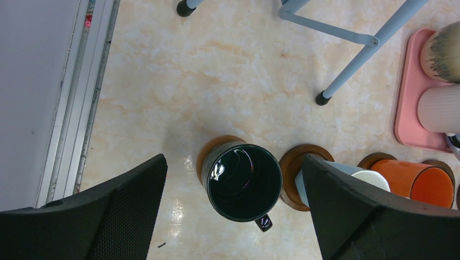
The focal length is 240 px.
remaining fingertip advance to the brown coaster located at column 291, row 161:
118 millimeters
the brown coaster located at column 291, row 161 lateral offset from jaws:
right by 90 millimeters
